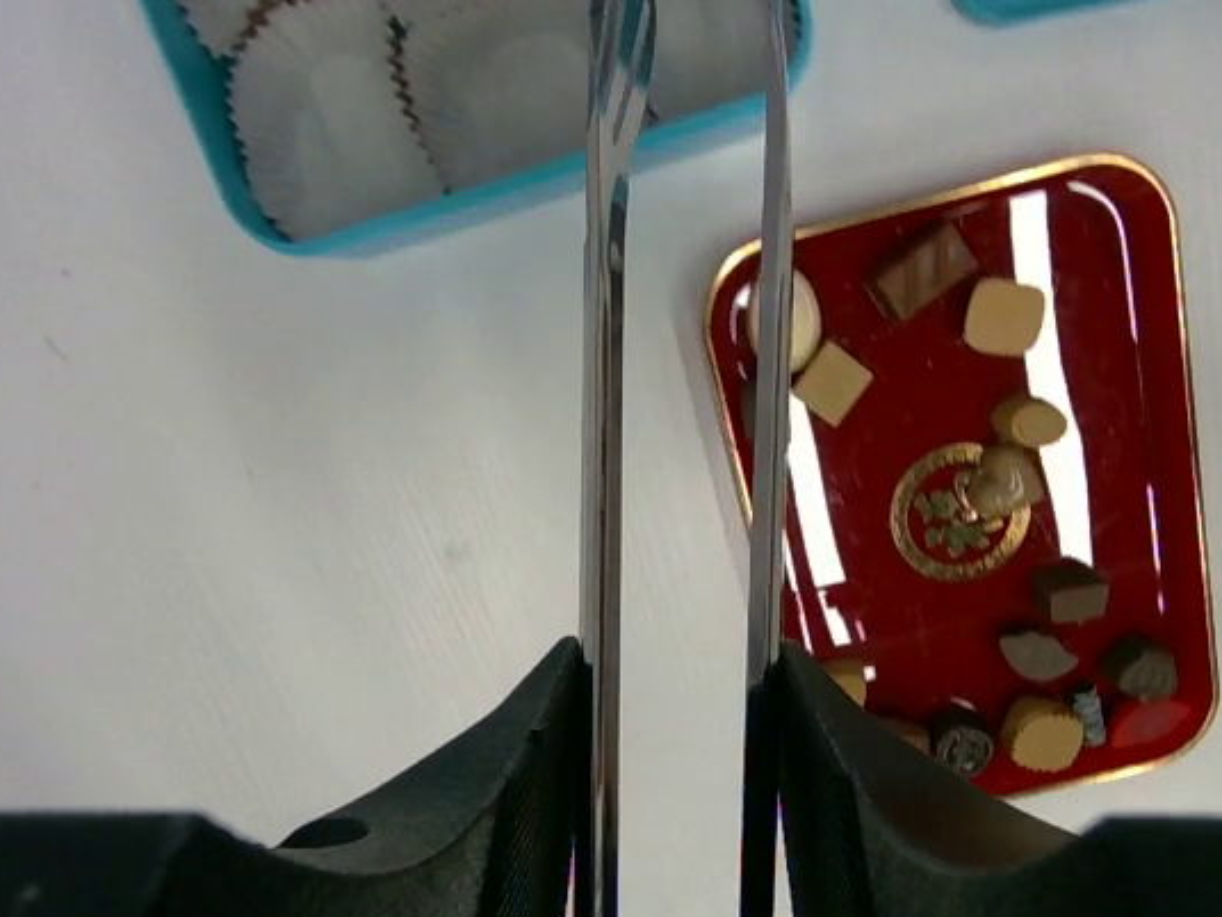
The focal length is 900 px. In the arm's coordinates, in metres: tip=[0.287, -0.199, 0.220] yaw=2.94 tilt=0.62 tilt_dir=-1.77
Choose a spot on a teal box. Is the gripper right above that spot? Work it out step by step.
Teal box: pixel (201, 78)
Where the gripper would land: (681, 466)
Error right in the picture ≈ -0.148 m
Error up in the picture ≈ 0.128 m
Picture right, in the arm's axes = (cos(yaw), sin(yaw)) = (cos(2.94), sin(2.94)) = (-0.980, 0.200)
Picture up, in the arm's axes = (-sin(yaw), cos(yaw)) = (-0.200, -0.980)
Move = error right × picture right + error up × picture up = -0.148 × (-0.980, 0.200) + 0.128 × (-0.200, -0.980) = (0.119, -0.155) m
New position = tip + move = (0.287, -0.199) + (0.119, -0.155) = (0.406, -0.354) m
Distance to move = √(0.119² + (-0.155)²) = 0.195 m
Lined up (within 0.02 m)? 0.195 ≥ 0.02, so no
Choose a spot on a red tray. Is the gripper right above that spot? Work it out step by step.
Red tray: pixel (1084, 229)
Where the gripper would land: (681, 466)
Error right in the picture ≈ 0.145 m
Error up in the picture ≈ 0.088 m
Picture right, in the arm's axes = (cos(yaw), sin(yaw)) = (cos(2.94), sin(2.94)) = (-0.980, 0.200)
Picture up, in the arm's axes = (-sin(yaw), cos(yaw)) = (-0.200, -0.980)
Move = error right × picture right + error up × picture up = 0.145 × (-0.980, 0.200) + 0.088 × (-0.200, -0.980) = (-0.160, -0.057) m
New position = tip + move = (0.287, -0.199) + (-0.160, -0.057) = (0.127, -0.256) m
Distance to move = √((-0.160)² + (-0.057)²) = 0.170 m
Lined up (within 0.02 m)? 0.170 ≥ 0.02, so no
